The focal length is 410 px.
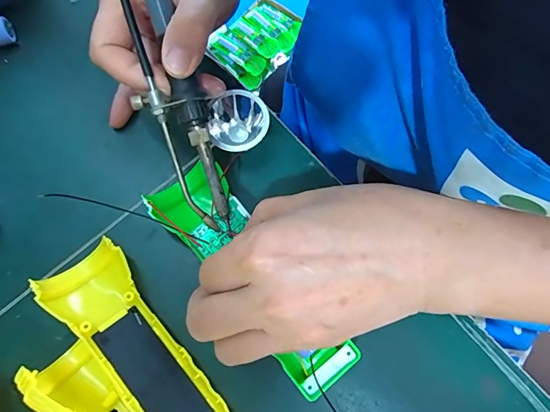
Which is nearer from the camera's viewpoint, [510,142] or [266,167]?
[510,142]

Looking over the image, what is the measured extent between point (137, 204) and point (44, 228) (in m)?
0.07

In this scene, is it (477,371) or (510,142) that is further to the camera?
(477,371)

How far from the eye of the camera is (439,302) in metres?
0.18

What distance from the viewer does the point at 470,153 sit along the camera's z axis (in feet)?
0.50

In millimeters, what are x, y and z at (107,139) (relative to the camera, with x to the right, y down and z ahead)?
(-122, -48, 296)

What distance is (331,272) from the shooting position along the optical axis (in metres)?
0.17

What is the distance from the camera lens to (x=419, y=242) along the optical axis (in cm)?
17.2

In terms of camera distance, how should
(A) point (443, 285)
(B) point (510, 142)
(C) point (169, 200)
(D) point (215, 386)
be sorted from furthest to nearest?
(C) point (169, 200) → (D) point (215, 386) → (A) point (443, 285) → (B) point (510, 142)

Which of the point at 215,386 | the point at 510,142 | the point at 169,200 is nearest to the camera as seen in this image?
the point at 510,142

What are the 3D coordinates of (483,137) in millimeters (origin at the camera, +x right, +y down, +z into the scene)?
(72, -24, 140)

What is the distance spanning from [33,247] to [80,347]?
0.247 feet

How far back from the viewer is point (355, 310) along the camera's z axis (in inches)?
7.02

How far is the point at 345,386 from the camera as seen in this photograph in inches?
10.11

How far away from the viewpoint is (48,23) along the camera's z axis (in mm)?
320

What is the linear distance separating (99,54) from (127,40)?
0.064 feet

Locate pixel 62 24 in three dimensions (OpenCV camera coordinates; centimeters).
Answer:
(-16.8, -14.4, 32.5)

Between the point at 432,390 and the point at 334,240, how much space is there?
15.4cm

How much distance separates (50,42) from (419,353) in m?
0.36

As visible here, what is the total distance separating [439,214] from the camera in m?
0.18

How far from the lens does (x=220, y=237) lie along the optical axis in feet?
0.82

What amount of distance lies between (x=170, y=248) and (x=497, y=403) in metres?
0.23
